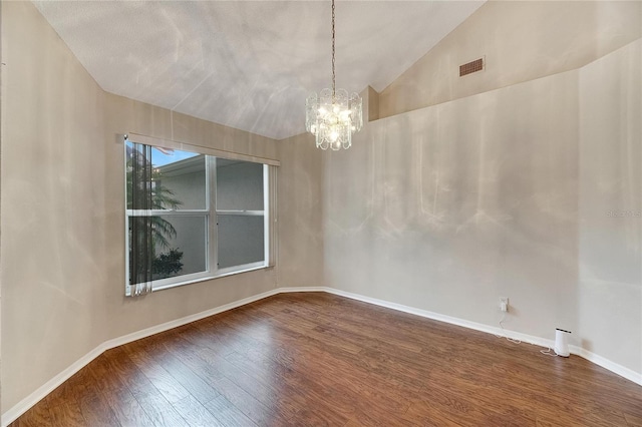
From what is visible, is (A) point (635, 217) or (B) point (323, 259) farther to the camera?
(B) point (323, 259)

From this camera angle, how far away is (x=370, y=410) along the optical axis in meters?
1.72

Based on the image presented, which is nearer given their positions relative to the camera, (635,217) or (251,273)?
(635,217)

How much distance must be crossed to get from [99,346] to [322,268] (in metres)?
2.91

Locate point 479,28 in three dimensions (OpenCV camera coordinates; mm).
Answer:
(2028, -2361, 3207)

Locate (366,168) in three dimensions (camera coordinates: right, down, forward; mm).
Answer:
(689, -674, 3795)

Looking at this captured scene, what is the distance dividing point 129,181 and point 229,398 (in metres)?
2.35

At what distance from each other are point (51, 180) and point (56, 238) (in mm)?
448

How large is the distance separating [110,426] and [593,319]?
3.89 metres

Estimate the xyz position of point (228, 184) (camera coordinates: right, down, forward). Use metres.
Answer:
(-1.39, -0.43, 3.77)

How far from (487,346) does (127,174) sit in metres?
4.14

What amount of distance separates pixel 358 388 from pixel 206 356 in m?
1.44

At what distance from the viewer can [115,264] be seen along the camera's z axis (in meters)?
2.59

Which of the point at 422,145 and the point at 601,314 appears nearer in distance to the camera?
the point at 601,314

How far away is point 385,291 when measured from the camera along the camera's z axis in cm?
365

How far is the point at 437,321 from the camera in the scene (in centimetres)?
315

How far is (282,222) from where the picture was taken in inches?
170

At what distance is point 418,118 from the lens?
10.8ft

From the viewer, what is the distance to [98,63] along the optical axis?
2.30 metres

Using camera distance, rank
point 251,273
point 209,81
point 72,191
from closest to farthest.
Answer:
point 72,191 < point 209,81 < point 251,273

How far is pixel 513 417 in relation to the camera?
1648 millimetres

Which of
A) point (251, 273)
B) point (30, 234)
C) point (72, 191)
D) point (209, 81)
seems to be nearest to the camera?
point (30, 234)

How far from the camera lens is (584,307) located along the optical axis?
2.35 m
